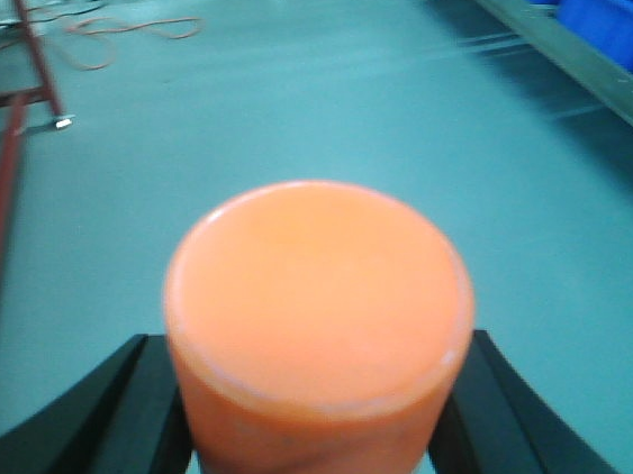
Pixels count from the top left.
### I want to know how far the red table @ (x=34, y=45) is from the camera.
[a] 1.72 m [b] 6.76 m [c] 3.41 m
[a] 1.72 m

### How far from the camera would you say the orange cylinder @ (x=320, y=291) is?
[a] 0.21 m [b] 0.10 m [c] 0.05 m [d] 0.44 m
[b] 0.10 m

### Determine whether the spot at pixel (x=593, y=384) is positioned farther from the camera than the spot at pixel (x=251, y=242).
[a] Yes [b] No
[a] Yes

### Of the spot at pixel (x=142, y=42) and the spot at pixel (x=593, y=21), which has the smaller depth?
[a] the spot at pixel (x=142, y=42) [b] the spot at pixel (x=593, y=21)
[b] the spot at pixel (x=593, y=21)

### Which is further into the scene, the spot at pixel (x=30, y=313) or the spot at pixel (x=238, y=94)?
[a] the spot at pixel (x=30, y=313) [b] the spot at pixel (x=238, y=94)
[b] the spot at pixel (x=238, y=94)

